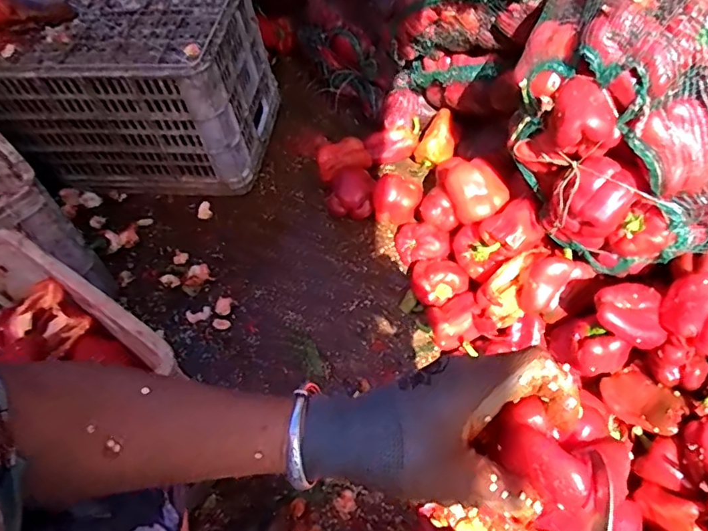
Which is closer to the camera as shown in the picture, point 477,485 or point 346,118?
point 477,485

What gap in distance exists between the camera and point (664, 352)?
2.125ft

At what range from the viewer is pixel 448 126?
1.032 metres

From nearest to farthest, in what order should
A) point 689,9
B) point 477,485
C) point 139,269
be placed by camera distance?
point 477,485 → point 689,9 → point 139,269

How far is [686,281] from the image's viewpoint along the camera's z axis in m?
0.634

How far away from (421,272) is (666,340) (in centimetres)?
36.8

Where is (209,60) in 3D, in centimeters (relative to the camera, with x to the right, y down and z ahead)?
(-23.8, -33.9, 88.5)

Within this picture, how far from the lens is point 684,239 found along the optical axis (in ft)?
2.079

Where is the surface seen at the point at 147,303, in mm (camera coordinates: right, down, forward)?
(-366, 68, 956)

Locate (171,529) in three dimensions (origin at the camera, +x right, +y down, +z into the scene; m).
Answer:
(-0.132, 0.192, 0.388)

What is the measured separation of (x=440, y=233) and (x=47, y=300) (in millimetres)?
596

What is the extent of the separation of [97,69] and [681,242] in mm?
916

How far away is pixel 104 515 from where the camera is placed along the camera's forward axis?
0.352 meters

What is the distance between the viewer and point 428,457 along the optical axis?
0.944 ft

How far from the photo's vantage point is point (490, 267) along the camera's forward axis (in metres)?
0.828

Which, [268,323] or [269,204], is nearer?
[268,323]

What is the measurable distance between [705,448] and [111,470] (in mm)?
613

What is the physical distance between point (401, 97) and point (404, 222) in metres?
0.304

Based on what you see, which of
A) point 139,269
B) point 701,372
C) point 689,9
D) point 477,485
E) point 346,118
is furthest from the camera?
point 346,118

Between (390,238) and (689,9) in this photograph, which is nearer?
(689,9)

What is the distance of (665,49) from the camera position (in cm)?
53.0

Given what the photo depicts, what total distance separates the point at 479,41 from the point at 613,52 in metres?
0.373

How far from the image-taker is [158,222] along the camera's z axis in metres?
1.059
